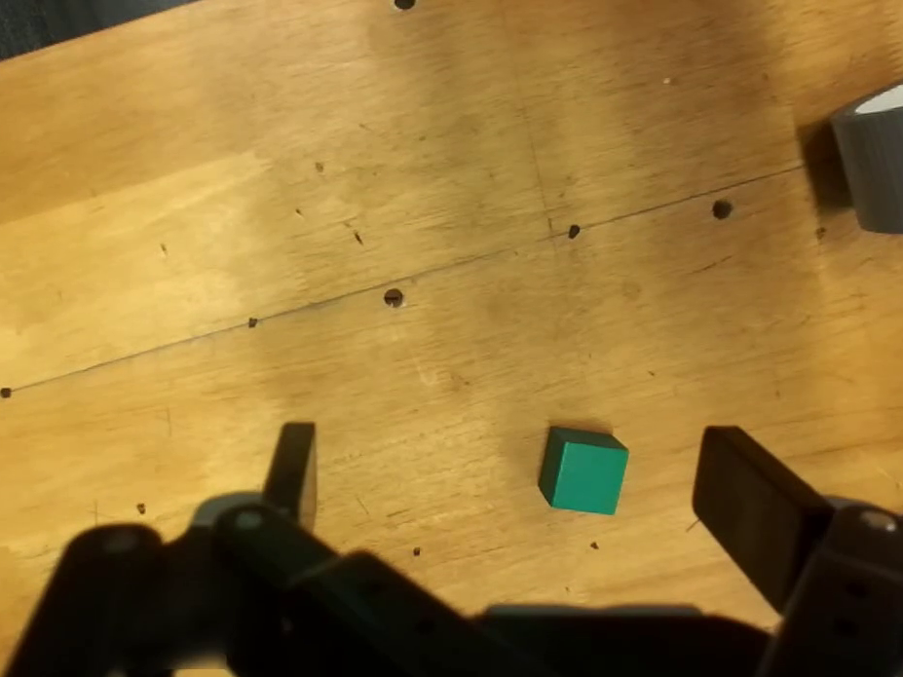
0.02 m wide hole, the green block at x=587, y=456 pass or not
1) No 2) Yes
1
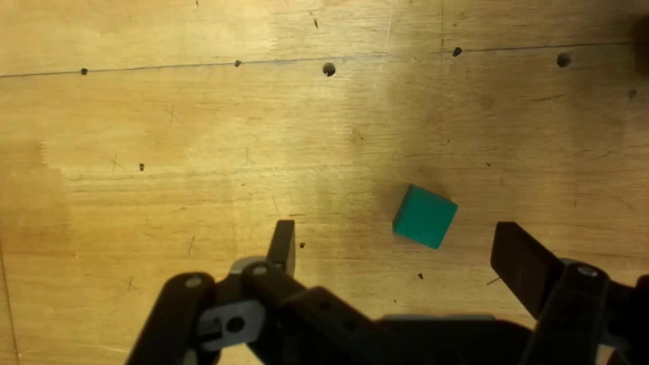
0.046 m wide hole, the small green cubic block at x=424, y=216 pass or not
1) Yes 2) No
1
